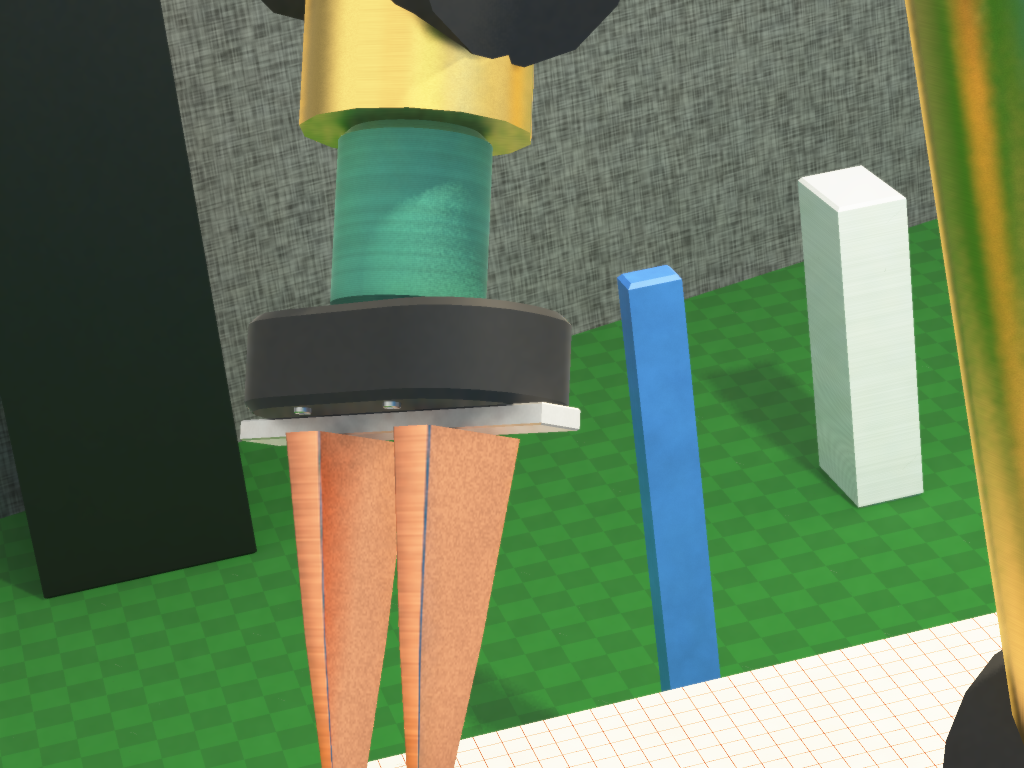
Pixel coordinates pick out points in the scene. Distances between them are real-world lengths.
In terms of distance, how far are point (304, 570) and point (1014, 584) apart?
282mm

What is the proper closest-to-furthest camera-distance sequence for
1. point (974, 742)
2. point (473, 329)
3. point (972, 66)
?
point (473, 329) → point (972, 66) → point (974, 742)

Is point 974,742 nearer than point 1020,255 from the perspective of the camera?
No

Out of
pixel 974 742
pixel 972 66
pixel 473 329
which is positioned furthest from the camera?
pixel 974 742

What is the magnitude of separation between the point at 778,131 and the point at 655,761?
2.575 m

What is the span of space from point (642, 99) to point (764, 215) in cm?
29.1

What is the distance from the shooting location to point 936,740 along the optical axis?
1.172m

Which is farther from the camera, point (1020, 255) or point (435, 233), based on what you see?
point (1020, 255)

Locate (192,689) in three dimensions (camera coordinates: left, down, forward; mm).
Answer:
(353, 337, 2793)

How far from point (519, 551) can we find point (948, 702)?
5.965 ft

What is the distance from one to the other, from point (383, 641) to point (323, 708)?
0.092 ft

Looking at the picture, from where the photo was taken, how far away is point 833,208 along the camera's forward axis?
286.8 centimetres

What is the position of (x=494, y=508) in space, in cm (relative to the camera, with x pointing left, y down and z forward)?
(0.5, 3.4, 69.1)

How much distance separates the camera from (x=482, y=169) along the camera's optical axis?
702 mm

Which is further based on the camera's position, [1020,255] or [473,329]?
[1020,255]

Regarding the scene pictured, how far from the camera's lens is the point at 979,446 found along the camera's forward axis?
0.848 metres

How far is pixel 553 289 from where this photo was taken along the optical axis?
11.721 ft

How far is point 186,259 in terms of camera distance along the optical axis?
292.7 cm

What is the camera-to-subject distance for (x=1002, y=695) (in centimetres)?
92.1

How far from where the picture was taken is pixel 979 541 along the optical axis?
2.895m

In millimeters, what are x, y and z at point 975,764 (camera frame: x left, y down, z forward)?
(-169, 138, 919)

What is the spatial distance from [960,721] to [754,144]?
278.5 cm

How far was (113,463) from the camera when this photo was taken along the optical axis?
2994 mm
